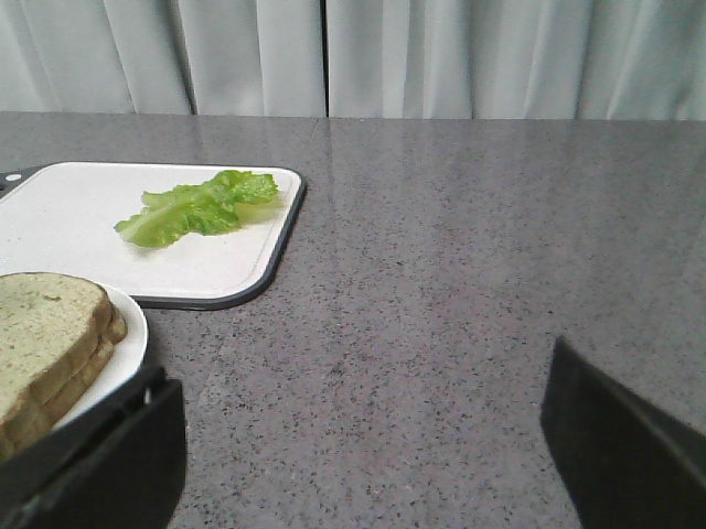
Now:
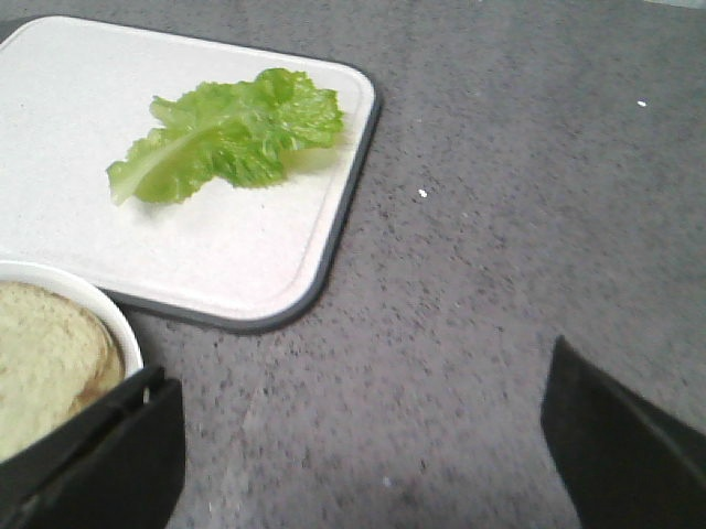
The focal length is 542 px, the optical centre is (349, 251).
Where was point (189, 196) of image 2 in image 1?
[172, 243]
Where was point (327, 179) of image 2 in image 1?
[269, 225]
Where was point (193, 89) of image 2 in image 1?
[171, 190]
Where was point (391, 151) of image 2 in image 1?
[314, 209]
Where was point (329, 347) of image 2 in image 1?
[277, 309]
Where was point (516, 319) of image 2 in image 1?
[406, 281]
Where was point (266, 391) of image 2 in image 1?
[234, 335]
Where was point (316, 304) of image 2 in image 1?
[266, 289]
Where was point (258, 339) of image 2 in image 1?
[226, 311]
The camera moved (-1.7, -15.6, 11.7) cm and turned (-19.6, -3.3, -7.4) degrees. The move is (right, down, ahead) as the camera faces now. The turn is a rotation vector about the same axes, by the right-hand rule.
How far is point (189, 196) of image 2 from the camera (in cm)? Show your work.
In image 1: (172, 243)
Lens distortion: small
Corrected for the turn = (172, 243) rotated by (19.6, 3.3, 7.4) degrees = (210, 28)
Disparity in y = 28 - 196 = -168 px
Pixels from centre = 28 - 251 = -223 px
Depth = (focal length · move down - pixels from centre · move ahead) / disparity = (542 · (-15.6) - (-223) · 11.7) / (-168) = (-8455.2 - (-2609.1)) / (-168) = -5846.1 / (-168) = 34.8 cm
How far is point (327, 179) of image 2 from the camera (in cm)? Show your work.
In image 1: (269, 225)
Lens distortion: small
Corrected for the turn = (269, 225) rotated by (19.6, 3.3, 7.4) degrees = (313, 20)
Disparity in y = 20 - 179 = -159 px
Pixels from centre = 20 - 251 = -231 px
Depth = (focal length · move down - pixels from centre · move ahead) / disparity = (542 · (-15.6) - (-231) · 11.7) / (-159) = (-8455.2 - (-2702.7)) / (-159) = -5752.5 / (-159) = 36.2 cm
